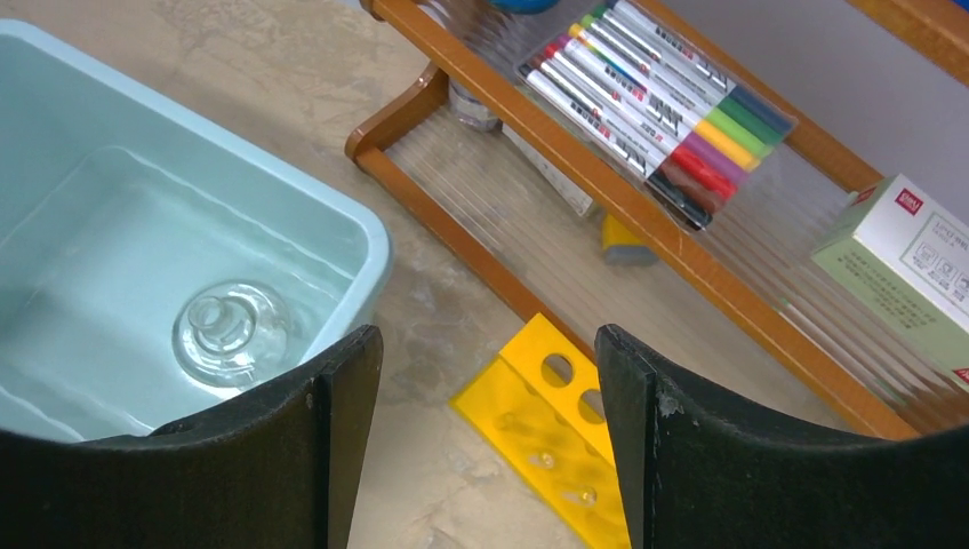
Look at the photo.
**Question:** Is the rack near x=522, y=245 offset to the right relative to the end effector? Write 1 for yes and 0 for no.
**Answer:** 1

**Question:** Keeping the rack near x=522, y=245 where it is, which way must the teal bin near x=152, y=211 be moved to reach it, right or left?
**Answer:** right

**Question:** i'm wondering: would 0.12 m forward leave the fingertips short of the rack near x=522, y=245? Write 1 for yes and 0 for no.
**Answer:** 1

